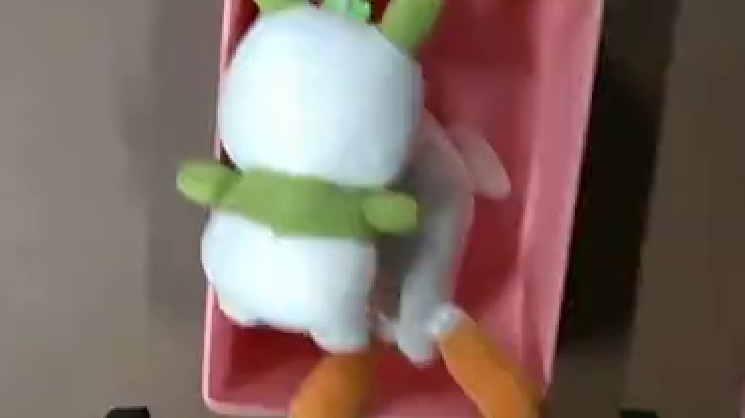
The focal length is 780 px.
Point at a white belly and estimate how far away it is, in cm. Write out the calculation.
Location: (305, 285)
Opposite edges: (205, 266), (368, 301)
Apparent span = sqrt((368 - 205)^2 + (301 - 266)^2) = 167 px
Actual span ≈ 10.5 cm
Depth = focal length * actual span / apparent span = 780 * 10.5 / 167 = 49.0 cm
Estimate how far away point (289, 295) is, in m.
0.47
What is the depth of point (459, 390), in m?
0.58
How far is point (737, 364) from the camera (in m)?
0.66
